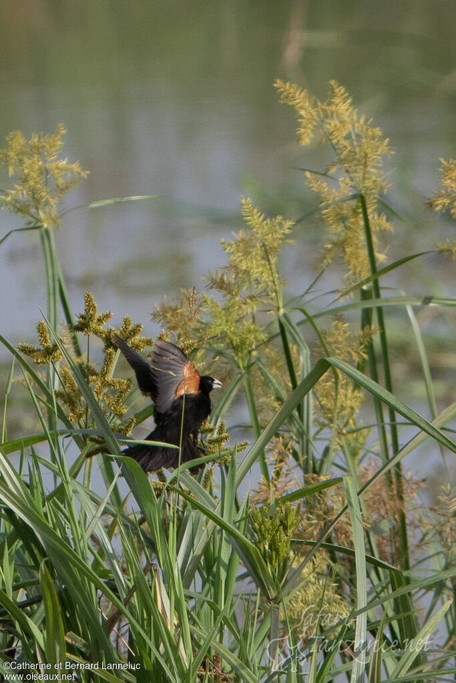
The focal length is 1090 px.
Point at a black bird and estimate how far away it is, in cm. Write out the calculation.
Location: (170, 403)
Endpoints: (164, 342), (175, 466)
Apparent span = √((175 − 164)² + (466 − 342)²) = 124 px
Real span ≈ 12.0 cm
Depth = focal length × real span ÷ apparent span = 1090 × 12.0 ÷ 124 = 105.5 cm
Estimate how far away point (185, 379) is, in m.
1.051
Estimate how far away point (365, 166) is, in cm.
137.1
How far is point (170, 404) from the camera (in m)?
1.047
